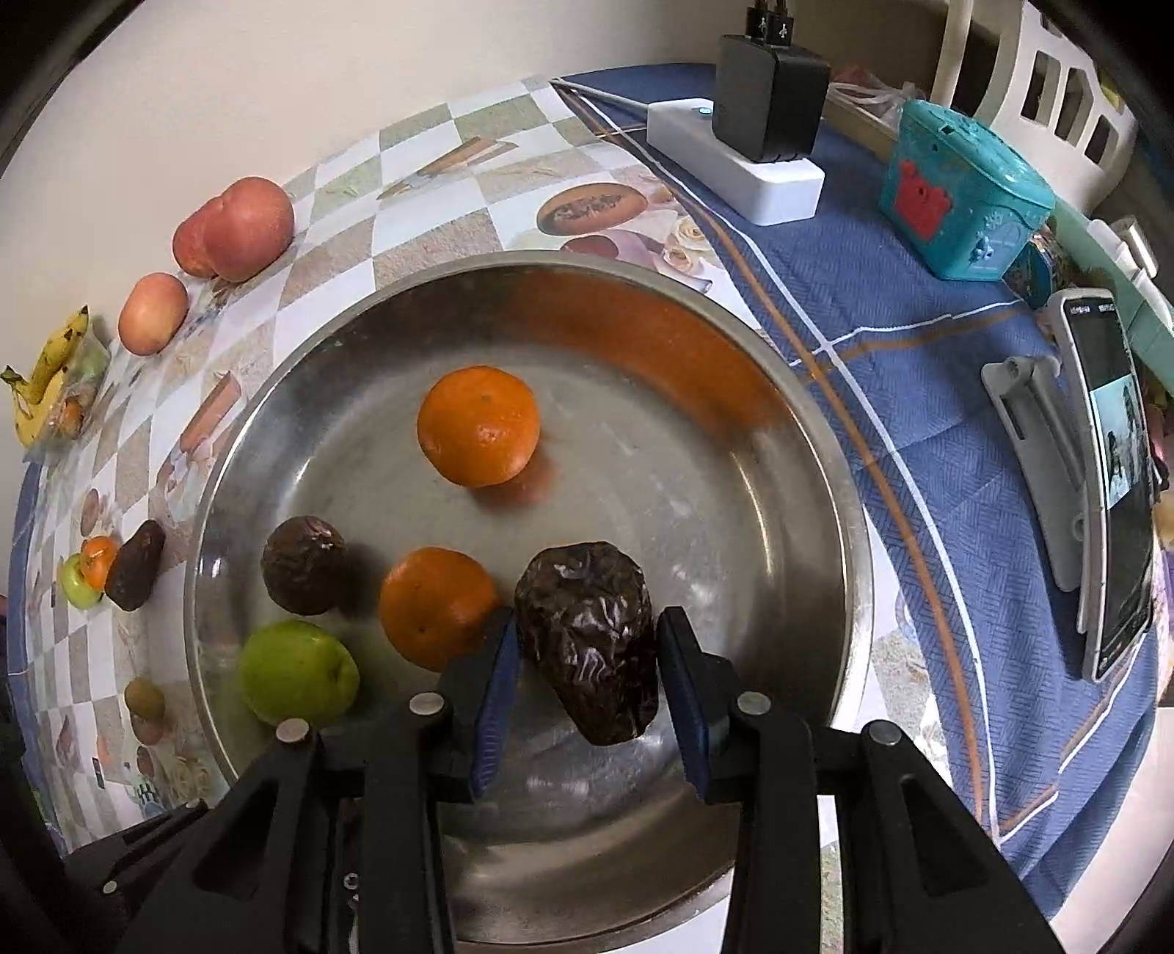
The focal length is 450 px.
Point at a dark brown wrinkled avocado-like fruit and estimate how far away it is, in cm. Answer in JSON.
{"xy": [303, 561], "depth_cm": 12.5}
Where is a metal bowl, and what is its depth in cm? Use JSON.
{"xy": [682, 448], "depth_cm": 14.3}
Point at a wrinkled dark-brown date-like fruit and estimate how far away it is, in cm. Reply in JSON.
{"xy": [580, 601], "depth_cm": 10.1}
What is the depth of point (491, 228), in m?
0.184
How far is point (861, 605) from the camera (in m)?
0.093
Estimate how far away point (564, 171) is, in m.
0.192
